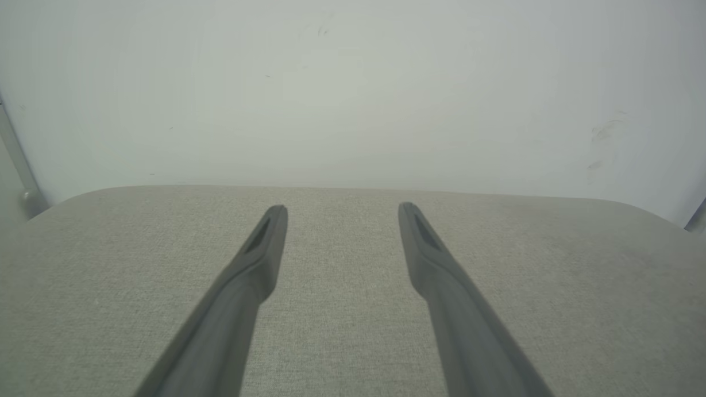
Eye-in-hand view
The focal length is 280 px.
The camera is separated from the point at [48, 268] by 275 mm.
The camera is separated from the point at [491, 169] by 716 mm.
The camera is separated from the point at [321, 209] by 416 mm.
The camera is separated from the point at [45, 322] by 221 mm.
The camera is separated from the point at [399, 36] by 550 mm.
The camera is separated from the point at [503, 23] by 557 mm.
